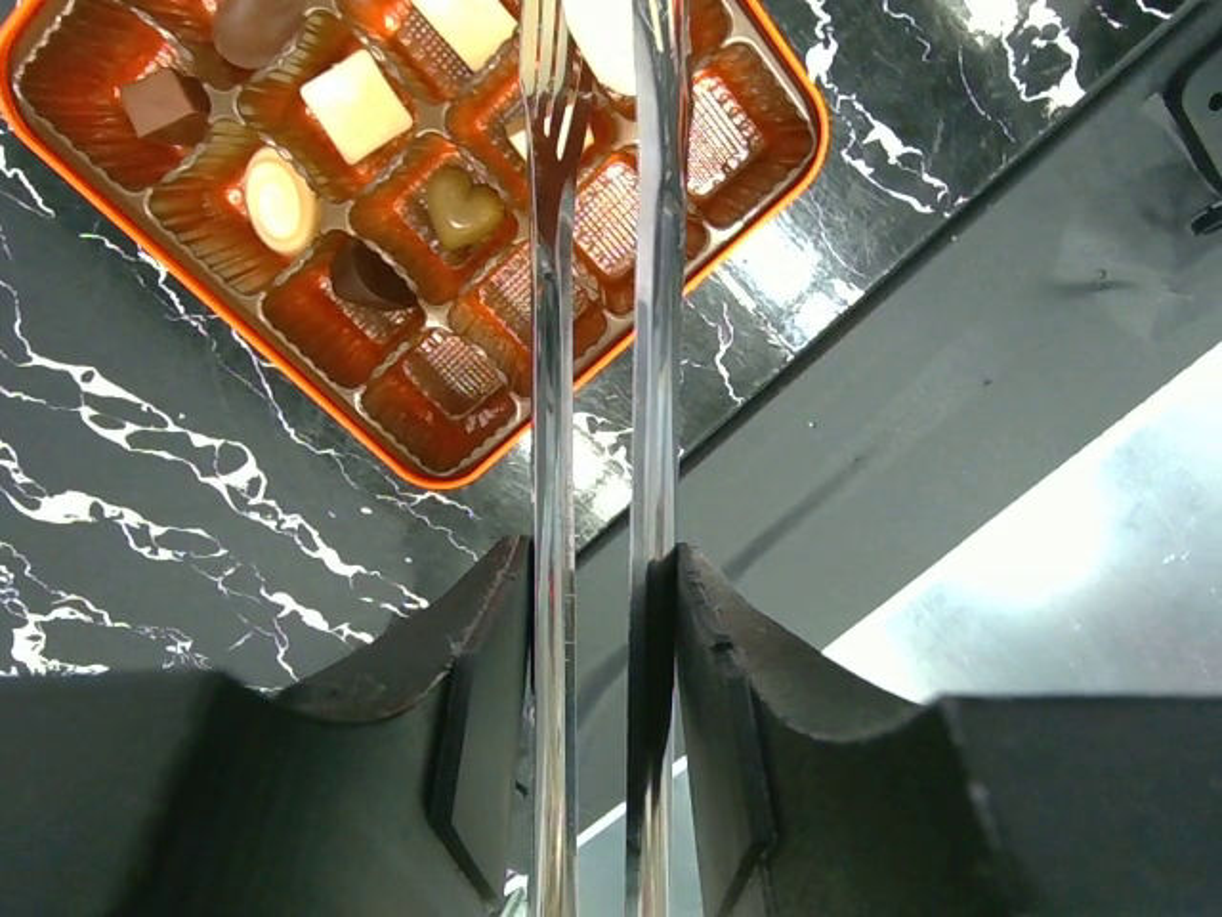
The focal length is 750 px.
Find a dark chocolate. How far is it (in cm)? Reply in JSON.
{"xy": [167, 106], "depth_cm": 22.8}
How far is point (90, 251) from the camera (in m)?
0.279
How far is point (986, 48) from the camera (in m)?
0.268
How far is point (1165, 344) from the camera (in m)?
0.312
